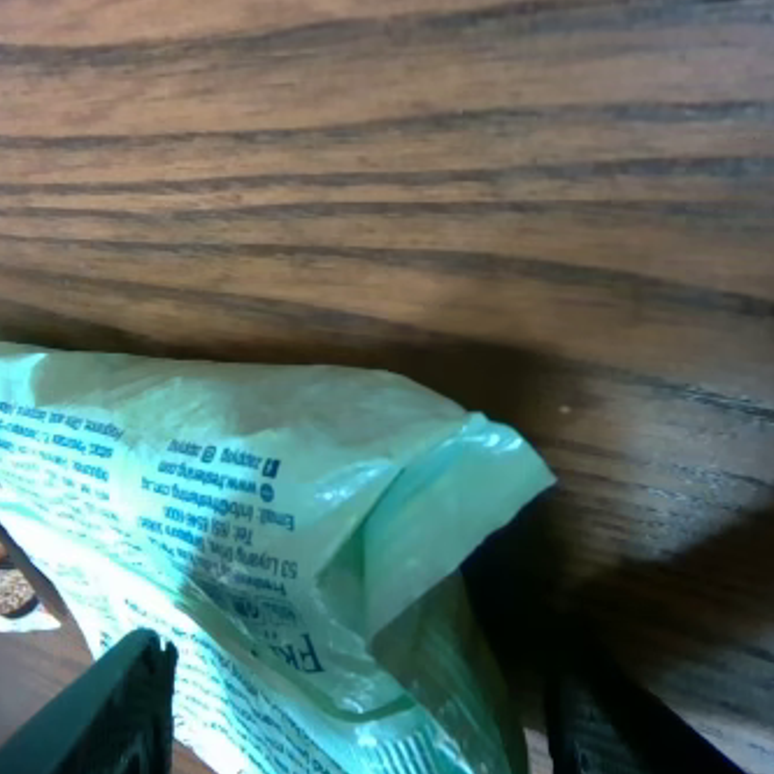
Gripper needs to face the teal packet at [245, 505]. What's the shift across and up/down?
Roughly 1.5 cm left and 2.6 cm up.
